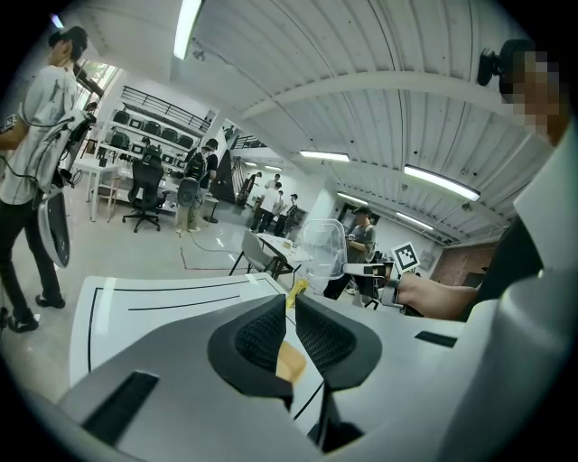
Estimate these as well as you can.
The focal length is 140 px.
<question>Under 0.7 m from the camera, pixel 336,229?</question>
<answer>Yes</answer>
<question>Estimate the distance that separates pixel 330,118 and pixel 336,229.</question>
<answer>Around 2.70 m</answer>
<question>From the viewpoint of this shot, is pixel 394,159 under 1.6 m away?</question>
<answer>No</answer>
<question>Need the closer of pixel 355,143 and pixel 330,118 to the camera.</question>
<answer>Pixel 330,118</answer>
